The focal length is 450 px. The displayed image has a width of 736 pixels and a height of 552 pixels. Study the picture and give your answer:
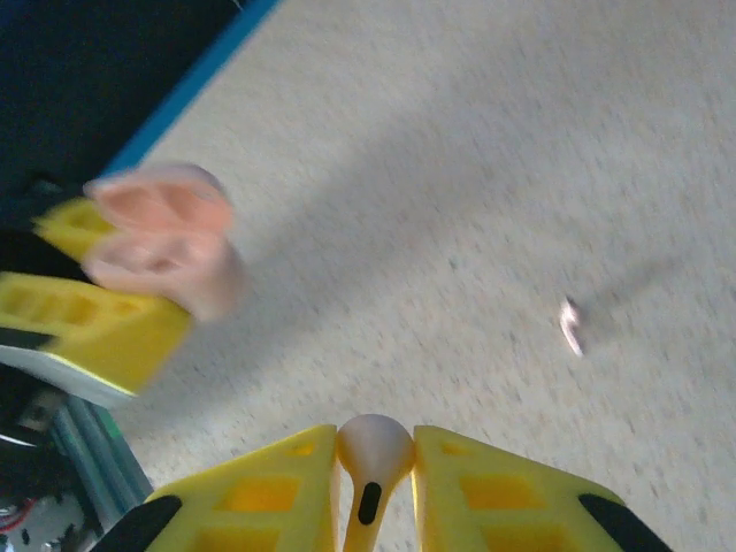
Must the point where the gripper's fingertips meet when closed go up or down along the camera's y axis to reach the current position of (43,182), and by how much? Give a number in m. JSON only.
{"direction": "up", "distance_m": 0.077}

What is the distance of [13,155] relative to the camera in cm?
55.9

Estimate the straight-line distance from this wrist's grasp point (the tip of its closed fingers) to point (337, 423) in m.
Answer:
0.23

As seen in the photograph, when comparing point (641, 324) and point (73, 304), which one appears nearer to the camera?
point (73, 304)

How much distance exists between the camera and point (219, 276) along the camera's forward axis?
0.14m

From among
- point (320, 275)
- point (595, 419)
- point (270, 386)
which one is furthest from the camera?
point (320, 275)

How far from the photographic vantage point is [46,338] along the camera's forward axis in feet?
0.44

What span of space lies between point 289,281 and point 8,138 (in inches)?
17.43

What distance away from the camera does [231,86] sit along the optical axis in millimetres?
574

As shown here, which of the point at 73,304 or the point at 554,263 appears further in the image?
the point at 554,263

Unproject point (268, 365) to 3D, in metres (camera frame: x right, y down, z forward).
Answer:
(-0.081, 0.068, 0.362)

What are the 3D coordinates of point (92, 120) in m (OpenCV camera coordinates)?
(-0.375, -0.217, 0.602)

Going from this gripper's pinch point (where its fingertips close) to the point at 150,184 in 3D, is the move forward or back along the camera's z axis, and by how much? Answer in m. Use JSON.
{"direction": "forward", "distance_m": 0.043}

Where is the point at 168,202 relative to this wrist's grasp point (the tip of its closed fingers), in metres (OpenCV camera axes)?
(-0.064, -0.059, 0.046)

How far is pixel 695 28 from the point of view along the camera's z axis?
0.34 metres

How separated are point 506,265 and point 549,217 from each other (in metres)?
0.05

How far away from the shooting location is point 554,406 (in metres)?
0.27

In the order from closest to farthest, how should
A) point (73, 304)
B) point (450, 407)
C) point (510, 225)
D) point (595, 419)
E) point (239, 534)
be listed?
point (239, 534), point (73, 304), point (595, 419), point (450, 407), point (510, 225)

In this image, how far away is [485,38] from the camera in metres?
0.42

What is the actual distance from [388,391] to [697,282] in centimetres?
20.2

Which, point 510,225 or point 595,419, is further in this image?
point 510,225

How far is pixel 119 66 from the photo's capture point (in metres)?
0.60

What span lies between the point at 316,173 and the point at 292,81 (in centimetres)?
15.9

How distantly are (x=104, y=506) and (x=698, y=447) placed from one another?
0.43 m

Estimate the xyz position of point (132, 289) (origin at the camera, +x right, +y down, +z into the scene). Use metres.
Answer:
(-0.073, 0.003, 0.139)

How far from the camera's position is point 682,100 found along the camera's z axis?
315 mm

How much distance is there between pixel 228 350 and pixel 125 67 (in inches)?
18.11
